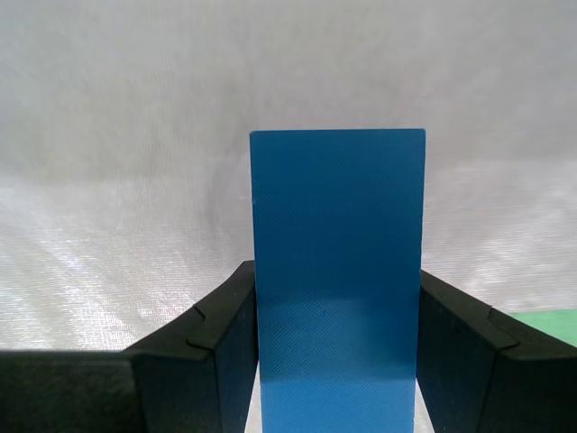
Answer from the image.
Question: What's the z-distance of the point at 446,294 from the camera?
Answer: 8.0 centimeters

Question: Which is closer: the point at 48,198, the point at 334,394?
Answer: the point at 334,394

Question: What's the depth to the point at 286,83?
Answer: 15.7 centimeters

Question: Estimate depth: the point at 525,298.
Answer: 17.2 centimeters

